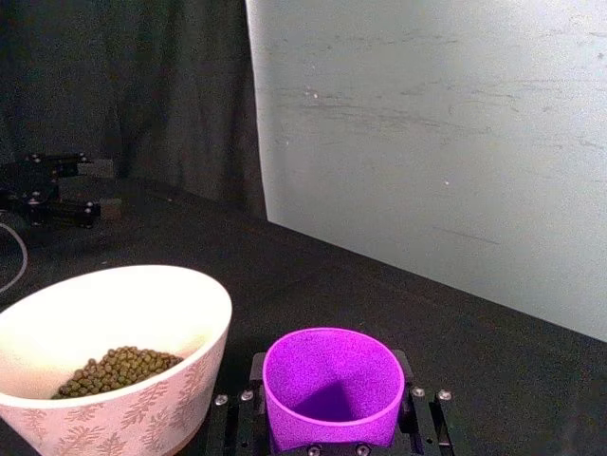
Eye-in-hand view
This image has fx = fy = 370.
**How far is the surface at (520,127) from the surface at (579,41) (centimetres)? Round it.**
13 centimetres

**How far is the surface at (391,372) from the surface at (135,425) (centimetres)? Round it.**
12 centimetres

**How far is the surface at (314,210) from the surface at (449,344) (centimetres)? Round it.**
62 centimetres

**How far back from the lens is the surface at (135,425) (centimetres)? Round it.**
17 centimetres

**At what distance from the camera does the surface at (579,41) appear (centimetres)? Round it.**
51 centimetres

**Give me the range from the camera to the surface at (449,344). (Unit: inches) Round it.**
13 inches

